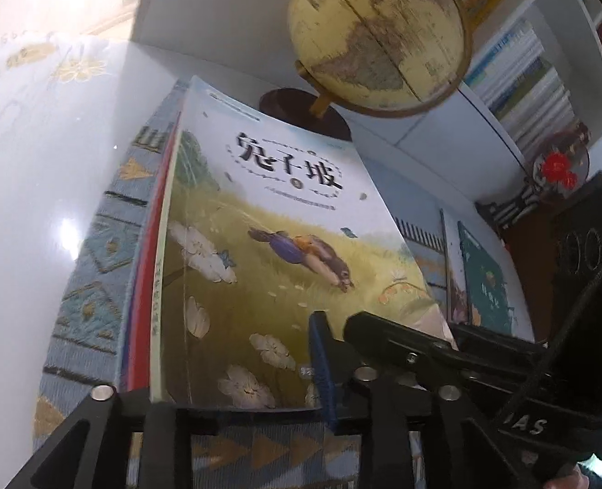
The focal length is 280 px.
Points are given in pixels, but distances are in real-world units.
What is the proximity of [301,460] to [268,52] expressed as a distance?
18.54 inches

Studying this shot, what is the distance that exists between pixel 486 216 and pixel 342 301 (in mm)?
652

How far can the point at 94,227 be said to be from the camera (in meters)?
0.15

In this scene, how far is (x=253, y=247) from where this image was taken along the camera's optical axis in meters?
0.14

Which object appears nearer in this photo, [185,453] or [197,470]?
[185,453]

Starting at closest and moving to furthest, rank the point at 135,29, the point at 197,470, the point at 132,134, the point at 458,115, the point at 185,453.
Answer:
the point at 185,453 → the point at 197,470 → the point at 132,134 → the point at 135,29 → the point at 458,115

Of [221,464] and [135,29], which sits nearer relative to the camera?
[221,464]

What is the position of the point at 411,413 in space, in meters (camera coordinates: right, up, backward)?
(0.033, -0.047, -0.065)

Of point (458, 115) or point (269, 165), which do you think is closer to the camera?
point (269, 165)

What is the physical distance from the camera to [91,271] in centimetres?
13.9

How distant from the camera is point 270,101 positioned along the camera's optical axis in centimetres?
31.6

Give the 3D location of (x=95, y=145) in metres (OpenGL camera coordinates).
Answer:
(-0.171, 0.086, -0.181)

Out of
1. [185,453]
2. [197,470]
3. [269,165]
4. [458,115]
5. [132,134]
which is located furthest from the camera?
[458,115]

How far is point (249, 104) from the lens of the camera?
1.046 feet

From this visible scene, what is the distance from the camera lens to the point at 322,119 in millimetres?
343

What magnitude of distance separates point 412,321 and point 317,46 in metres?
0.24

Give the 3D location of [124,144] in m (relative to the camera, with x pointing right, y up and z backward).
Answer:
(-0.149, 0.087, -0.197)

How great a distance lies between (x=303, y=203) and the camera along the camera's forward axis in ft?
0.59

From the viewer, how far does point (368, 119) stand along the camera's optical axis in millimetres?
450

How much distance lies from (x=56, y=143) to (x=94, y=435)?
0.24 meters

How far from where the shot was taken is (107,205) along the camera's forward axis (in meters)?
0.16

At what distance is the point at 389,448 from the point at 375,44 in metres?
0.25

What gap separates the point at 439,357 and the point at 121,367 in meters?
0.16
